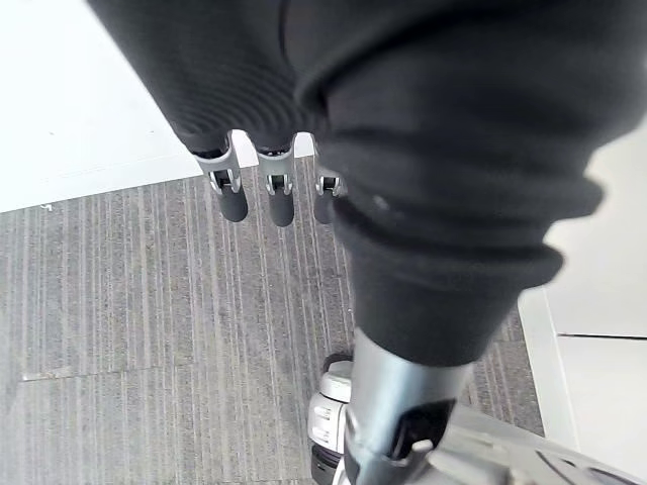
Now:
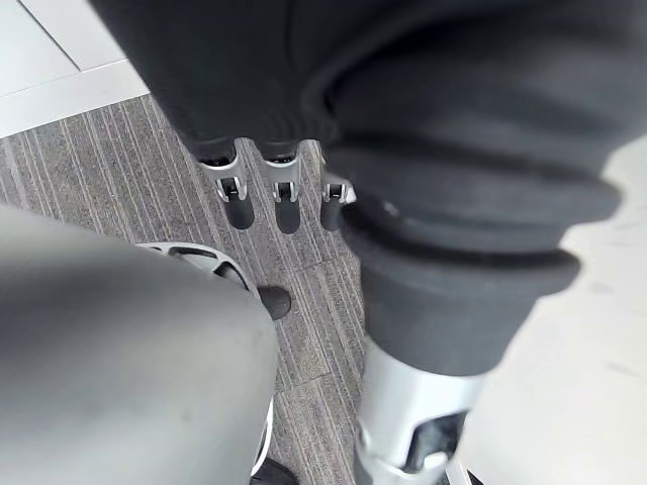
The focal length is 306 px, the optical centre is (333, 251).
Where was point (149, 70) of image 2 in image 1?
on the gripper
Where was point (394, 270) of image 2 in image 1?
moved
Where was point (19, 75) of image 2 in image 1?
hidden
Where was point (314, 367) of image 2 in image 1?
hidden
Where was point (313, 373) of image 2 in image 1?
hidden
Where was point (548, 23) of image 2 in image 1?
on the gripper
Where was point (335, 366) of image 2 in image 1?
hidden
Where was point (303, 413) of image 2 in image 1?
out of view
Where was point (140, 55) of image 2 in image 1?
on the gripper
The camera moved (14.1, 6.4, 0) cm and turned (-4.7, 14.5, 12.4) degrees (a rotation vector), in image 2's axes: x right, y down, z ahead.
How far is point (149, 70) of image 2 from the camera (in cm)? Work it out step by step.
Match in image 1: it moves with the camera, so can't triangulate
Depth ≈ 7.3 cm
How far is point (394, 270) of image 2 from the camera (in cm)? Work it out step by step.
Match in image 1: it moved, so can't triangulate
Depth ≈ 6.7 cm
